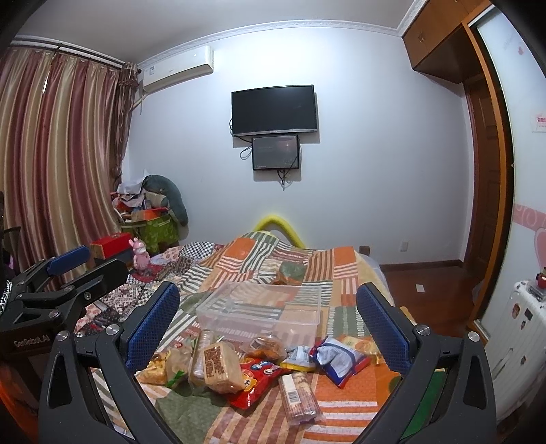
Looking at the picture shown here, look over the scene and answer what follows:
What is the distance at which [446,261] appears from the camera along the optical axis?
1652mm

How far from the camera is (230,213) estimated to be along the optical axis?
193.9 centimetres

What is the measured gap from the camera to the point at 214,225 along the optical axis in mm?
1999

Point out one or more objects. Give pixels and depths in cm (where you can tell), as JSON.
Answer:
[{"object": "clear plastic bin", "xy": [263, 313]}, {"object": "blue-and-white bag", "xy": [341, 357], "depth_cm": 28.0}, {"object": "brown wafer pack", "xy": [220, 367], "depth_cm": 24.3}, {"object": "long barcode pack", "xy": [300, 396], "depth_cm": 22.1}, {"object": "white suitcase", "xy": [522, 342]}, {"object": "red bag", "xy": [259, 379], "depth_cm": 26.2}]

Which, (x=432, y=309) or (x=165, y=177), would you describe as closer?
(x=432, y=309)

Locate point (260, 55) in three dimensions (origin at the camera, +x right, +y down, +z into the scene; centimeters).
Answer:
(-5.7, -161.1, 150.7)

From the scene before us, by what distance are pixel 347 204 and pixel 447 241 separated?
1248 mm

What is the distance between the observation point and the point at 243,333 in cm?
39.4

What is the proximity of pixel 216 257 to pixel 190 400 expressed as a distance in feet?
2.59

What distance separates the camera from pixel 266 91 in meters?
1.54

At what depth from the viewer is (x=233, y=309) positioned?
21.23 inches

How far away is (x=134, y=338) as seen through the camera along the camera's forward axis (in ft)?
0.22

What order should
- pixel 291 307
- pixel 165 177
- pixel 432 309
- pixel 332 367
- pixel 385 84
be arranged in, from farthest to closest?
pixel 165 177
pixel 385 84
pixel 432 309
pixel 291 307
pixel 332 367

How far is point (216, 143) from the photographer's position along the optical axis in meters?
1.80

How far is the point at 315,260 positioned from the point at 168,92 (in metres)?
2.19

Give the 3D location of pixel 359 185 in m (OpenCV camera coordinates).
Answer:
(0.798, -0.354, 1.671)

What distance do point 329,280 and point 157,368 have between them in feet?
2.21

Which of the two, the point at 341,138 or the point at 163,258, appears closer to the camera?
the point at 163,258
